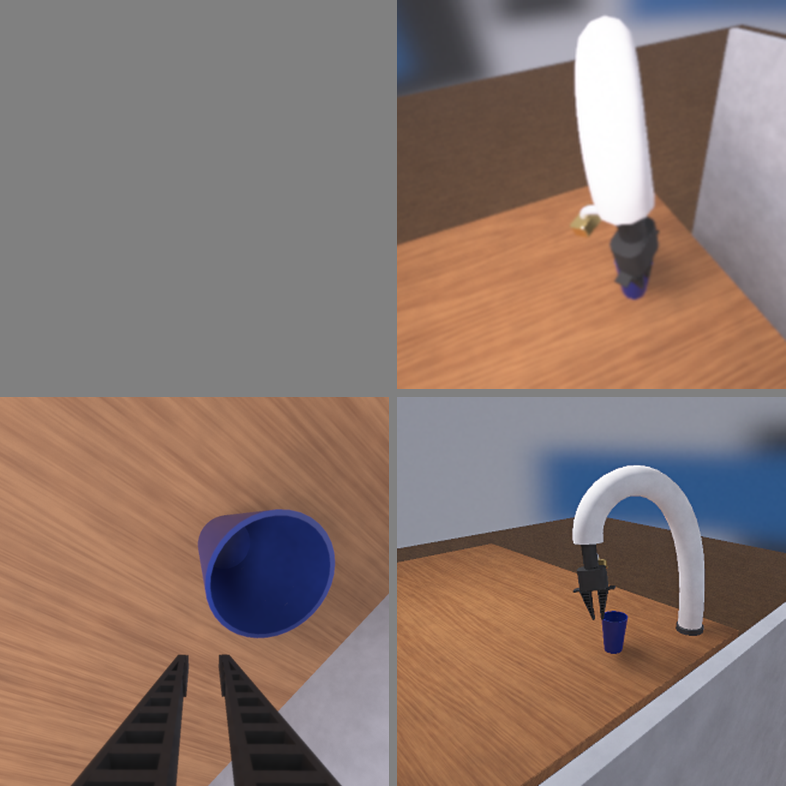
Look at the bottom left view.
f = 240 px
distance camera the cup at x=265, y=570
20.7 cm.
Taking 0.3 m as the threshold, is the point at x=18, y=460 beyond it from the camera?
No.
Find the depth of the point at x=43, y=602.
23.8 cm.
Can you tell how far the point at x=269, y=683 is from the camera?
31.8 cm.
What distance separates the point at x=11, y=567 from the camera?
22.2 cm.
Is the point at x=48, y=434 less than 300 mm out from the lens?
Yes.
